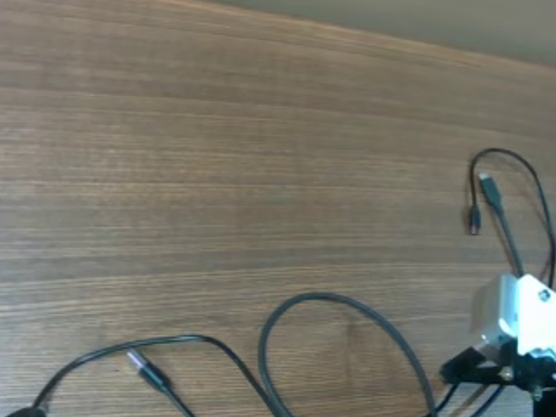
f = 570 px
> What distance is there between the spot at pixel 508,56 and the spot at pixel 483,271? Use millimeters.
They're about 260 mm apart.
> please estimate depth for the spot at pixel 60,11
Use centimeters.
Maybe 44.7 cm.
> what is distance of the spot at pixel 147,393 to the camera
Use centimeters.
Somewhere near 34.5 cm.
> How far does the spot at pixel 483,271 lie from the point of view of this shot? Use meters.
The spot at pixel 483,271 sits about 0.458 m away.
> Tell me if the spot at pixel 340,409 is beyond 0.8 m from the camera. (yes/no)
No.
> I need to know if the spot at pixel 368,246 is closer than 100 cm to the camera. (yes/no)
Yes.
